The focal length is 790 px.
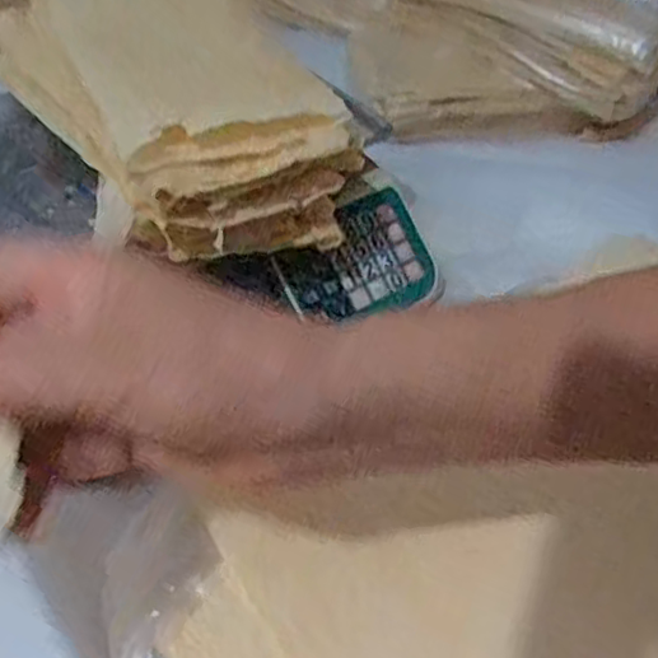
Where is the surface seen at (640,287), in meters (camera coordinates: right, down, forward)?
(0.111, -0.015, 0.274)

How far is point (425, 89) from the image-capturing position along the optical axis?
0.819 metres

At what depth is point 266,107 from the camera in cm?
47.5

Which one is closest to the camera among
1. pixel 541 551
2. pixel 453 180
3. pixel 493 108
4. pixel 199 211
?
pixel 541 551

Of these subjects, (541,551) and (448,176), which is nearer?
(541,551)

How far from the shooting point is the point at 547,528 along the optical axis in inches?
15.09

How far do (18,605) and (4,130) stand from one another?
368mm

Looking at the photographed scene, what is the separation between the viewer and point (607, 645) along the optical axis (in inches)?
13.85

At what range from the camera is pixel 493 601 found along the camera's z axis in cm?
35.8

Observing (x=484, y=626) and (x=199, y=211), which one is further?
(x=199, y=211)

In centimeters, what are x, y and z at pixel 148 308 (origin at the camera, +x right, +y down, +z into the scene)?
(-5.0, -0.6, 22.2)

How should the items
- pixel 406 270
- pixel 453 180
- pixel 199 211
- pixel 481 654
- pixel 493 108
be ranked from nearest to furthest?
1. pixel 481 654
2. pixel 199 211
3. pixel 406 270
4. pixel 453 180
5. pixel 493 108

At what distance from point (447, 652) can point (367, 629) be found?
3.7 cm

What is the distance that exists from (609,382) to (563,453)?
0.035 m

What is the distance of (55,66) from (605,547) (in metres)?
0.475

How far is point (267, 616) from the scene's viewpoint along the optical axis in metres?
0.335

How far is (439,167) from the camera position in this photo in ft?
2.531

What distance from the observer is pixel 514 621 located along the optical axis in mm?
352

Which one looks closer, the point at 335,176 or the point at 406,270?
the point at 335,176

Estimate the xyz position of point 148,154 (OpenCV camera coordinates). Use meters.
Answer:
(-0.099, -0.096, 0.444)

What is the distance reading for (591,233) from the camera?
0.781 m

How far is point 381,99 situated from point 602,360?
61.1cm

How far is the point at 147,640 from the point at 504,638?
0.155 m
